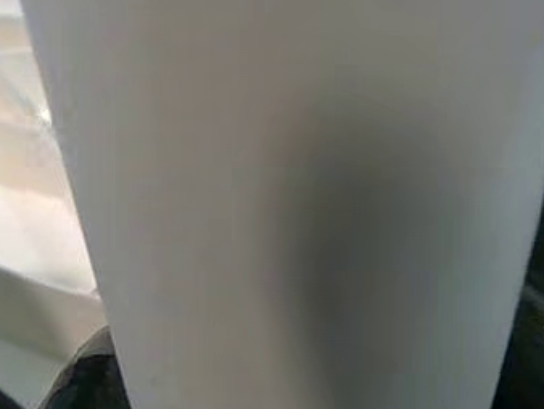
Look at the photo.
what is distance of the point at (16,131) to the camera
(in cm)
25.3 centimeters
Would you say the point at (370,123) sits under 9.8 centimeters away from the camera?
yes
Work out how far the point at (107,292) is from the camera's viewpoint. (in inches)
2.2 inches
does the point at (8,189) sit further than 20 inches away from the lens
no
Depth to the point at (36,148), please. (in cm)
24.5 centimeters
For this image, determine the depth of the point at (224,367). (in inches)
2.1 inches
